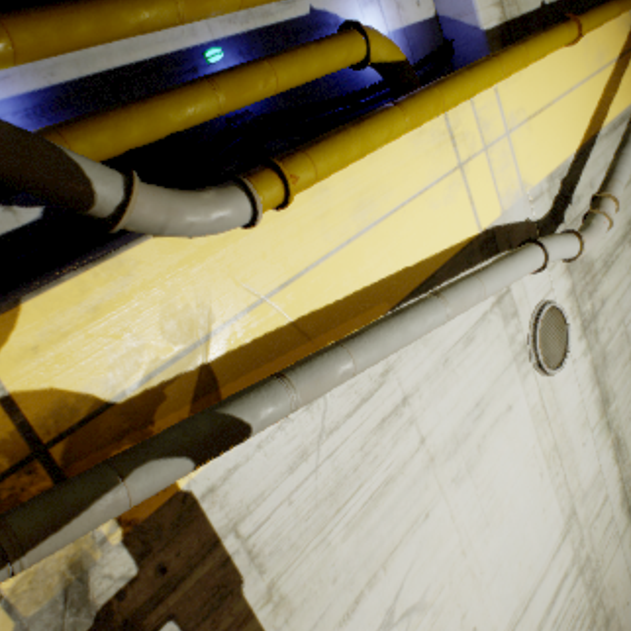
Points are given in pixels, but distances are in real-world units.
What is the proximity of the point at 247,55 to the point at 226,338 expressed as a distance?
6.89 feet

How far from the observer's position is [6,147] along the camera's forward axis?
272 centimetres

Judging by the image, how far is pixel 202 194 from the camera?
3.35m

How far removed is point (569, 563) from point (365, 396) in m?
4.05

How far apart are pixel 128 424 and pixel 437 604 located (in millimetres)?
3302

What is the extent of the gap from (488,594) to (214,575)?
3183 mm

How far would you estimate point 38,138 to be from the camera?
2831 mm

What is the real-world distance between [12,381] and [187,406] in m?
0.93

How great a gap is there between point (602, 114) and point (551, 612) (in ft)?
19.7

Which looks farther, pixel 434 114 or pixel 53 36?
pixel 434 114

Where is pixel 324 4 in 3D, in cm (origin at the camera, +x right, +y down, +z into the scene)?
(10, -248, 506)

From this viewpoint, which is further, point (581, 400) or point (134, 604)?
point (581, 400)

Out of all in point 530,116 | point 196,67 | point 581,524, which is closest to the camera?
point 196,67

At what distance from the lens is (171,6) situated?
371 cm

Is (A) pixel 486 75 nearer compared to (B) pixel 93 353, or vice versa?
(B) pixel 93 353

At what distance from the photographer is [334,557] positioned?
14.6ft

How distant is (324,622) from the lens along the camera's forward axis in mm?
4389

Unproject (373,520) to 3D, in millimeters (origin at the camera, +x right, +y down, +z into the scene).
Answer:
(458, 1557, 4730)

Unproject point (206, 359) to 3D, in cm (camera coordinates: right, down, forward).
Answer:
(-62, 26, 379)

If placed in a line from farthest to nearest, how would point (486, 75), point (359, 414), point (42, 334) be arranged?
point (486, 75), point (359, 414), point (42, 334)

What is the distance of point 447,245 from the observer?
5.39 m

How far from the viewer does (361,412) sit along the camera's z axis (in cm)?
465

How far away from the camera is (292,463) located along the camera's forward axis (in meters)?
4.22
